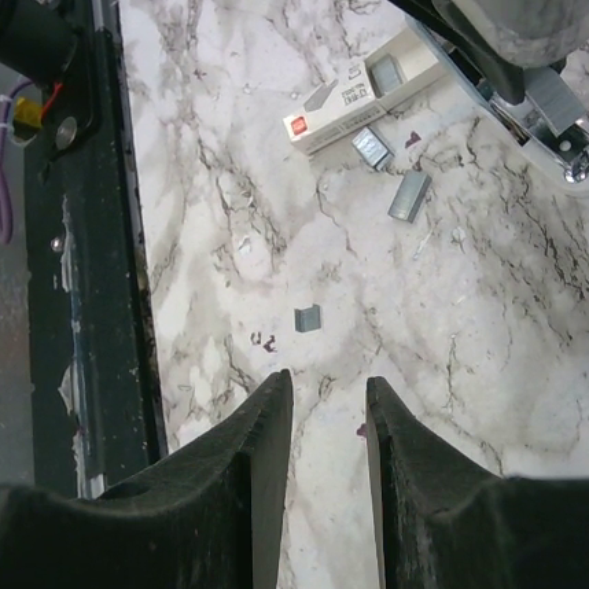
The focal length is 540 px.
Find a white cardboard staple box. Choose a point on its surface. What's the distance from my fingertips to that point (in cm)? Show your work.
Where the fingertips would meet: at (326, 390), depth: about 14.9 cm
White cardboard staple box: at (402, 67), depth: about 29.0 cm
Ahead = object depth - fingertip depth = 29.0 - 14.9 = 14.1 cm
Right of the fingertips: about 3.6 cm
Down from the fingertips: about -15.6 cm
Total distance = sqrt(ahead^2 + right^2 + down^2) = sqrt(14.1^2 + 3.6^2 + (-15.6)^2) = 21.3 cm
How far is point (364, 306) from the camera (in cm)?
27.9
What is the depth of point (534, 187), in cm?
24.3
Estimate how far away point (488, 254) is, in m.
0.25
